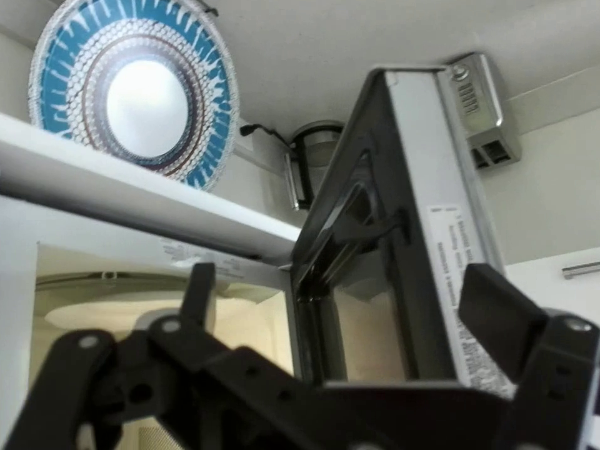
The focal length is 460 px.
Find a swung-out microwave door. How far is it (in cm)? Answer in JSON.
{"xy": [396, 250], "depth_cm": 22.1}
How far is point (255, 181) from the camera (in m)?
1.202
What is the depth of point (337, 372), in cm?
50.9
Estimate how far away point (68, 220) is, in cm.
35.7
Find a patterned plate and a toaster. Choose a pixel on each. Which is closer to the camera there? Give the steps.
Patterned plate: pixel (137, 94), depth ≈ 80.8 cm
Toaster: pixel (484, 112), depth ≈ 94.3 cm
Compare the depths: 80.8 < 94.3
Answer: patterned plate
